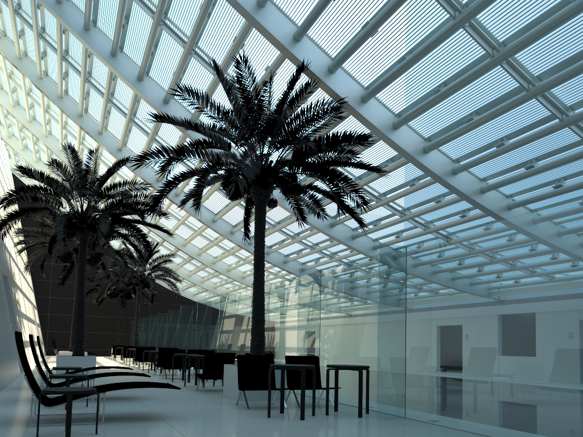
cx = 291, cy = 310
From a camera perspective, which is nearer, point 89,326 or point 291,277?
point 291,277

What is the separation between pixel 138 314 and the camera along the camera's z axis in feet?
90.4

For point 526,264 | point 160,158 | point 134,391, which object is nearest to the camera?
point 526,264

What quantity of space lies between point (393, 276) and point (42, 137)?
2374 cm

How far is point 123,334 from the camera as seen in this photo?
3807cm

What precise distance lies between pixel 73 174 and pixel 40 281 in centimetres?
2596

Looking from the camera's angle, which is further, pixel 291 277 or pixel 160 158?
pixel 291 277

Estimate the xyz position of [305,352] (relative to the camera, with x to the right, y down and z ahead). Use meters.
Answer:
(0.28, 0.85, 10.08)

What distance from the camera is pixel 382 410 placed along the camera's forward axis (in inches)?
292

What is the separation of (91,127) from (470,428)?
766 inches

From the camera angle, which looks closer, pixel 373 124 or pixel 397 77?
pixel 397 77

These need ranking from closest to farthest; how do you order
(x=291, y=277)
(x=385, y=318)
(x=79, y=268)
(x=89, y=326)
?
(x=385, y=318) < (x=79, y=268) < (x=291, y=277) < (x=89, y=326)

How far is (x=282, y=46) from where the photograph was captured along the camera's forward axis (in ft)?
33.8

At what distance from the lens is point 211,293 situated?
123 feet

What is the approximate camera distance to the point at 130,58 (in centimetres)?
1501

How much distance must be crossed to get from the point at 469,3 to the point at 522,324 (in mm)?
5960

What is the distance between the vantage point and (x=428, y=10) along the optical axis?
33.2 m

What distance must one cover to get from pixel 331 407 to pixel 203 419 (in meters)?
2.57

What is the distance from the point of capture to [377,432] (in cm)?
618

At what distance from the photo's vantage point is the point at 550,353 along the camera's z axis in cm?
536

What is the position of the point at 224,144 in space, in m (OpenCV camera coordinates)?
(-1.34, -3.34, 9.95)

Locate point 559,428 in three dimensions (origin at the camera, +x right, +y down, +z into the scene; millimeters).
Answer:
(2821, 1240, 5217)

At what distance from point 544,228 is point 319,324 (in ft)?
17.6
